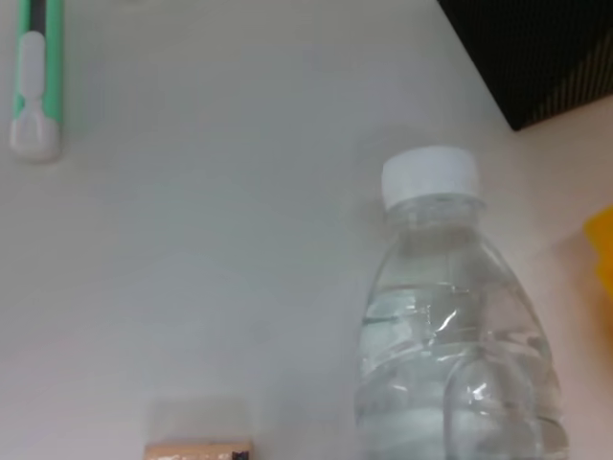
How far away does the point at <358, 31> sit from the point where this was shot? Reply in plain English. 9.6 in.
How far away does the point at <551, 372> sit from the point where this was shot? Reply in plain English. 8.1 in.
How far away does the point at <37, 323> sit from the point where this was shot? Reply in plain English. 7.8 in.
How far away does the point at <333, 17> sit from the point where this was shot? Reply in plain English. 9.7 in.
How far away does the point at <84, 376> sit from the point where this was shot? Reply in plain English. 7.7 in.
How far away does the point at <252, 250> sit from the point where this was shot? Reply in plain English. 8.4 in.
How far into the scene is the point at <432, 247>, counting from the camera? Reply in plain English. I'd estimate 8.1 in.
